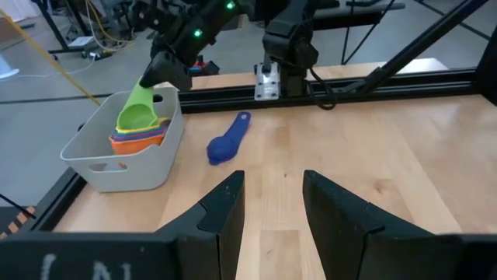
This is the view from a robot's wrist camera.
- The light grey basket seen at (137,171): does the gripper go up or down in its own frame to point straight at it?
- down
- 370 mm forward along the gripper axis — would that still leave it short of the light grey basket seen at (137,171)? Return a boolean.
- false
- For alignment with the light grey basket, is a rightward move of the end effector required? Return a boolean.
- false
